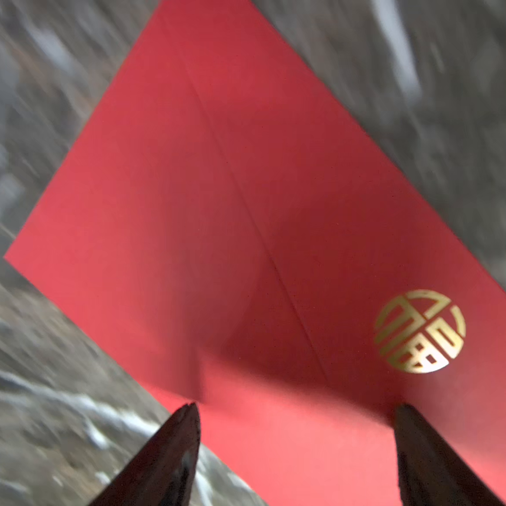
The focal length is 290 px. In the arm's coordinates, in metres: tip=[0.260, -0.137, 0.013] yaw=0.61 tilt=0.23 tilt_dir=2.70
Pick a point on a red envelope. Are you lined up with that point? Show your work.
Red envelope: pixel (285, 225)
Where the gripper would land: (290, 407)
Gap right in the picture ≈ -0.002 m
Gap up in the picture ≈ 0.059 m
Picture right, in the arm's axes = (cos(yaw), sin(yaw)) = (cos(0.61), sin(0.61)) = (0.820, 0.573)
Picture up, in the arm's axes = (-sin(yaw), cos(yaw)) = (-0.573, 0.820)
Move = gap right × picture right + gap up × picture up = -0.002 × (0.820, 0.573) + 0.059 × (-0.573, 0.820) = (-0.035, 0.047) m
Goal = tip + move = (0.260, -0.137) + (-0.035, 0.047) = (0.225, -0.090) m
Distance to move = √((-0.035)² + 0.047²) = 0.059 m
Lined up (within 0.02 m)? 0.059 ≥ 0.02, so no
